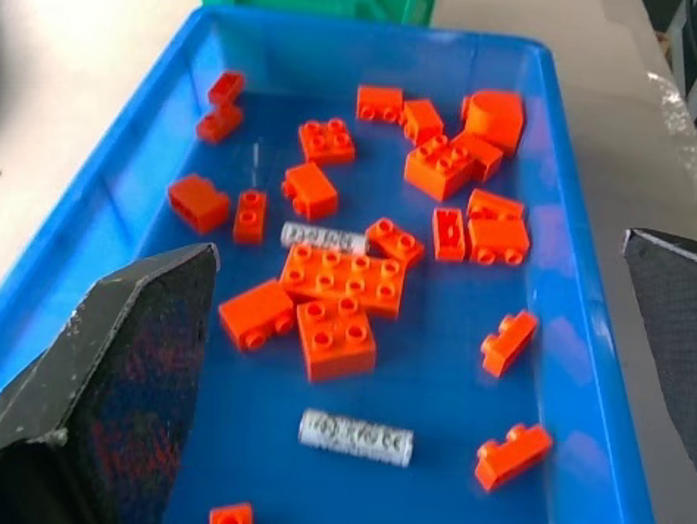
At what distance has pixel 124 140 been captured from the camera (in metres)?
0.273

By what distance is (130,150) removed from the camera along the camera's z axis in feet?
0.912

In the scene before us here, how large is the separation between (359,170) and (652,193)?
0.179 metres

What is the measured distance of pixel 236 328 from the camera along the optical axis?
0.254 m

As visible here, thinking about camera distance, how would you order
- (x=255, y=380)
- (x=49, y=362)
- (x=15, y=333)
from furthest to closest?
(x=255, y=380) > (x=15, y=333) > (x=49, y=362)

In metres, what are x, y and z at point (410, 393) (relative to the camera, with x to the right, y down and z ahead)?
(0.027, 0.057, 0.251)

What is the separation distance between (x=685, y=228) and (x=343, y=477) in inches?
9.54

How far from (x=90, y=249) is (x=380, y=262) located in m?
0.131

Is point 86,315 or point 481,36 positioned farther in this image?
point 481,36

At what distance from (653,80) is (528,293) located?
0.260 metres

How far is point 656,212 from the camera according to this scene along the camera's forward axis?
331 mm

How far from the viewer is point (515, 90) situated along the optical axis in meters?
0.354

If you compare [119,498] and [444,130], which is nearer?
[119,498]

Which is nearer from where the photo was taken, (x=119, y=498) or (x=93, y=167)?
(x=119, y=498)

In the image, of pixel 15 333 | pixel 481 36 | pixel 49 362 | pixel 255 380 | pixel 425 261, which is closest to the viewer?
pixel 49 362

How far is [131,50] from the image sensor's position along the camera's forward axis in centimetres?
42.2

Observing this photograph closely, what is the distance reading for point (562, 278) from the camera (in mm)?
244

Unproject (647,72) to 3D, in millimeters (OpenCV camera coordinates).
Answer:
(234, -148, 434)

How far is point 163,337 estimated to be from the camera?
0.077m

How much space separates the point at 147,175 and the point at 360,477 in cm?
18.1

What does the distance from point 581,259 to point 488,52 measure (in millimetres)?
168

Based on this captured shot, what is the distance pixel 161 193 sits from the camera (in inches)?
12.37

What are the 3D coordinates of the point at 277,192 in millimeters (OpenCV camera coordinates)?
(-40, -39, 326)
